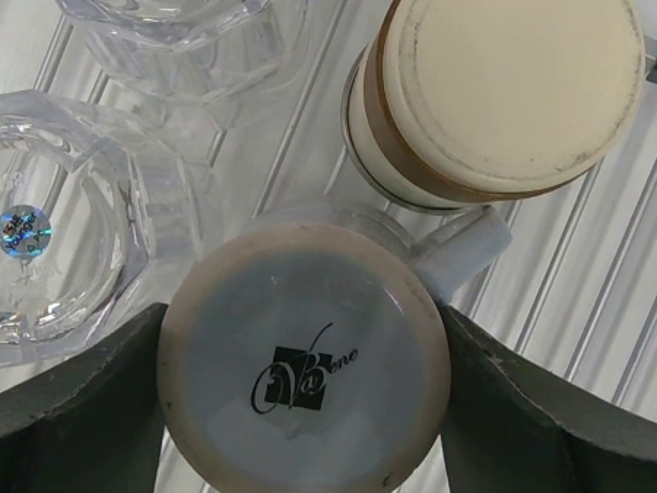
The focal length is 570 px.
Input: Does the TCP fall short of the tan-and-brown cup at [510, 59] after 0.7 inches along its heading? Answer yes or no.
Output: Yes
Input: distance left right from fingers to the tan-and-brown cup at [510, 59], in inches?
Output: Right by 2.0 inches
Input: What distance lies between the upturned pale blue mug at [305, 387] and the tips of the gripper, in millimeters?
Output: About 35 millimeters
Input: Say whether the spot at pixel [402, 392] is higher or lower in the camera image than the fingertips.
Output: Lower
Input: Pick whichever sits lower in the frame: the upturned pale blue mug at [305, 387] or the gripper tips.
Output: The upturned pale blue mug at [305, 387]
